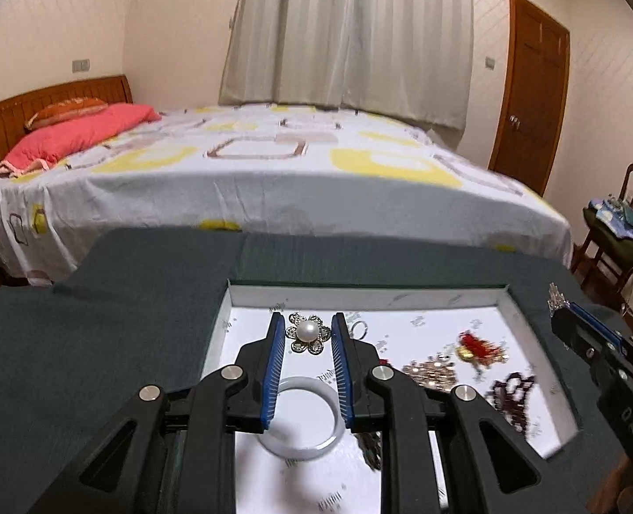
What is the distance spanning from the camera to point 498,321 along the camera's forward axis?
0.27 metres

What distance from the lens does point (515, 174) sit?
5.945ft

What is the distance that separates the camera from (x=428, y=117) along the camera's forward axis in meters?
1.54

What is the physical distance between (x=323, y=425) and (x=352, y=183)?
359 millimetres

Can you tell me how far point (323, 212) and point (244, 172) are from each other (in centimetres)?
15.0

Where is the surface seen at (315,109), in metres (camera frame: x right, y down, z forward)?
(0.001, -0.927, 1.528)

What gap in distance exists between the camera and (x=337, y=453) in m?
0.16

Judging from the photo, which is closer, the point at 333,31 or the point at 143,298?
the point at 143,298

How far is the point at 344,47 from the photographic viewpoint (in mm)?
1309

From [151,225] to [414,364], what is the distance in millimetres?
480

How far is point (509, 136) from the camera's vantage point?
1.63 m

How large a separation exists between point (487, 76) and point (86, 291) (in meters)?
2.38

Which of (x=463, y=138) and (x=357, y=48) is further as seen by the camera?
(x=463, y=138)

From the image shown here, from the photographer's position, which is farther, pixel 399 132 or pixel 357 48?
pixel 357 48

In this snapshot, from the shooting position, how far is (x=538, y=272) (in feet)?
1.26

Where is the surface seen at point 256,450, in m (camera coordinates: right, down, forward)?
(-0.041, 0.137, 0.153)

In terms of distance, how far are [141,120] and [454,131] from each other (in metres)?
2.03

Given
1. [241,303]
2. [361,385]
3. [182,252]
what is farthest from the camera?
[182,252]

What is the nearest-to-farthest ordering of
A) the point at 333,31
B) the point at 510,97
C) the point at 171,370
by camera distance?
1. the point at 171,370
2. the point at 333,31
3. the point at 510,97

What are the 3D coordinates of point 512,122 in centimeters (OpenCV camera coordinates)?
(158.3, -106.7, 155.7)

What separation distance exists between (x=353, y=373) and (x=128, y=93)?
91.16 inches

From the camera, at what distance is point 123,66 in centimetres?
127.3

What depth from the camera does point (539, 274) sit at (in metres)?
0.38
